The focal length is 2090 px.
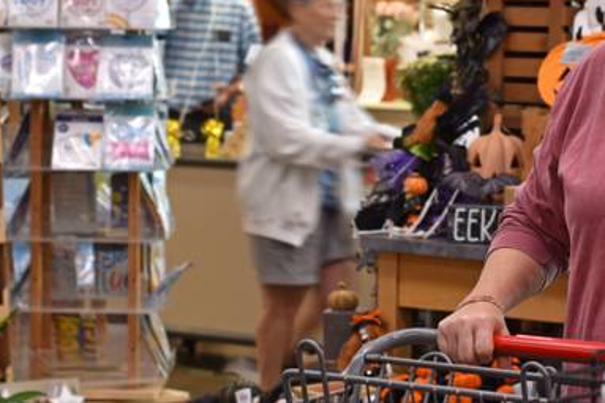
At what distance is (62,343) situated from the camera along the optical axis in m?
7.62

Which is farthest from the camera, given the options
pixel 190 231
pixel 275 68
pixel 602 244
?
pixel 190 231

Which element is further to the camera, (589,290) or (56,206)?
(56,206)

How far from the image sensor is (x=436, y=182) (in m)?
5.30

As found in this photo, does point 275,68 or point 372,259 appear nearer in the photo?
point 372,259

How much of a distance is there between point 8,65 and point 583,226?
525 centimetres

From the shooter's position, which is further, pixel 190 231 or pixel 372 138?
pixel 190 231

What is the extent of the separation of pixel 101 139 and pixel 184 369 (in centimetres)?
228

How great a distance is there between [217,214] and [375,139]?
2560 mm

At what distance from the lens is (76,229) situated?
767 centimetres

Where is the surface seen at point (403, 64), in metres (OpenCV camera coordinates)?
(0.53, -0.72, 10.91)

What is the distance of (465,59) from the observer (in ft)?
18.5

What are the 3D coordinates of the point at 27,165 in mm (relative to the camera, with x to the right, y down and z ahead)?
(-990, -132, 7622)

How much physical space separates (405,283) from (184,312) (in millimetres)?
4853

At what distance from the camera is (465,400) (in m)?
4.07

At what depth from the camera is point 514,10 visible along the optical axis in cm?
556

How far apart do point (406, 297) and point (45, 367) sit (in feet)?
8.83

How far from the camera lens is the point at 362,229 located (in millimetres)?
5295

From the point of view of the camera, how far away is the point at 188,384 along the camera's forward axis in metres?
9.19

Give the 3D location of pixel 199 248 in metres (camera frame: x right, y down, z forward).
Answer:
(-0.48, 0.22, 9.78)

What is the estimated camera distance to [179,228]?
32.5 ft

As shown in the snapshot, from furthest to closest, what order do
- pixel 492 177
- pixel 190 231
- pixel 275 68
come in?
1. pixel 190 231
2. pixel 275 68
3. pixel 492 177

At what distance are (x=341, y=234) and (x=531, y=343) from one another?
200 inches
